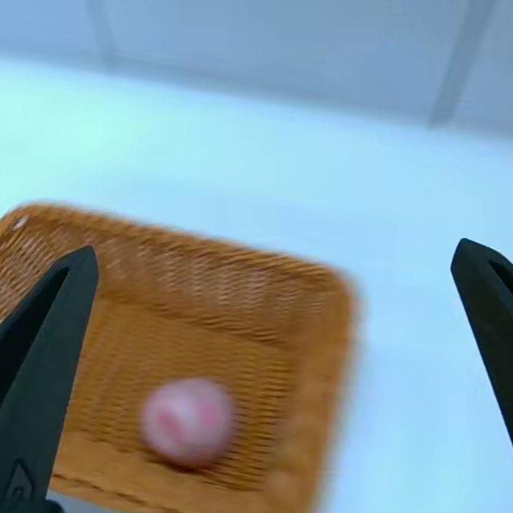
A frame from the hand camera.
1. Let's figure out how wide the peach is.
Around 6.5 cm, I'd say.
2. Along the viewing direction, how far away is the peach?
Maybe 33.1 cm.
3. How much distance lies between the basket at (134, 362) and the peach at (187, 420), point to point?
Close to 9.3 cm.
